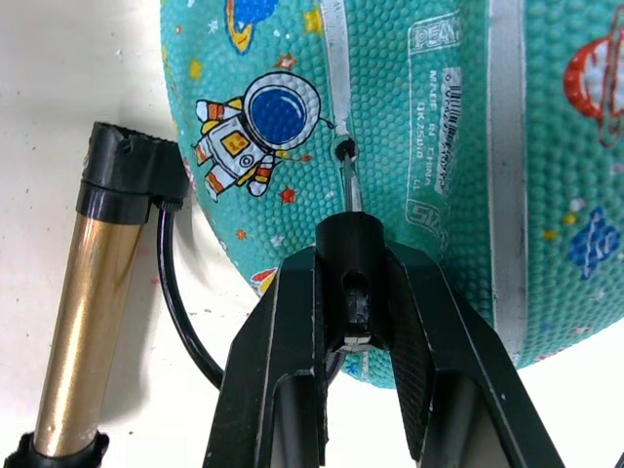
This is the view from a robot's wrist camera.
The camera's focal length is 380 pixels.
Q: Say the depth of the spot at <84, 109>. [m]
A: 0.169
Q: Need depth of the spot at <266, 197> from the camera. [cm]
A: 10.7
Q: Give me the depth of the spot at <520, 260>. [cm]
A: 7.0
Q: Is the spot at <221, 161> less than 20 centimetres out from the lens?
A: Yep.
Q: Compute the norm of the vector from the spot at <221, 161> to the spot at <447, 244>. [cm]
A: 6.3
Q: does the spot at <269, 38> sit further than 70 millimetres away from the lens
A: Yep.
